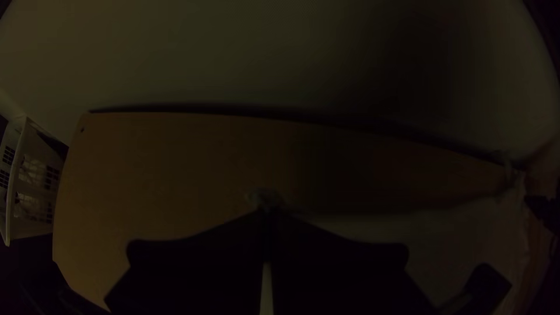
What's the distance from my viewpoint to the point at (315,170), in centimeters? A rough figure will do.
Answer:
17cm.
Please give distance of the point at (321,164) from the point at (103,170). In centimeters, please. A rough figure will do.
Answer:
24cm.
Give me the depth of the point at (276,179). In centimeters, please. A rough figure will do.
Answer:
17cm.
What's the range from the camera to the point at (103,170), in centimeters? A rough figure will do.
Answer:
18cm.
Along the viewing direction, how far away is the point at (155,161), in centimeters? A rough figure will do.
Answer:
18cm.
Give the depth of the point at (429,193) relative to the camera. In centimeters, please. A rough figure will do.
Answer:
16cm.
